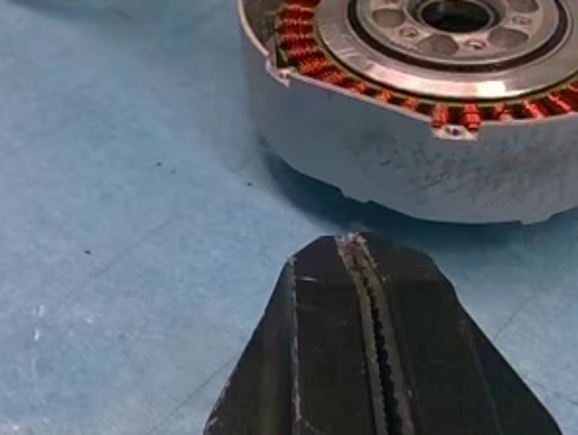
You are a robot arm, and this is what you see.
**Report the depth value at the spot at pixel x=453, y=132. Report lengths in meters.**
0.145 meters

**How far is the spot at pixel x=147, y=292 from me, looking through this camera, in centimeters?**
15.5 centimeters

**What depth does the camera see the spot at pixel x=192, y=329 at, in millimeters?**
148 millimeters

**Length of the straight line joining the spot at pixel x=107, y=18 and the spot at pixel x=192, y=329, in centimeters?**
11.9 centimeters

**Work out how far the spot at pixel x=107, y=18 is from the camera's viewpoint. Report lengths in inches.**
8.9 inches

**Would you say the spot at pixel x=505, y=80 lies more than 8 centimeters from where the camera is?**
yes

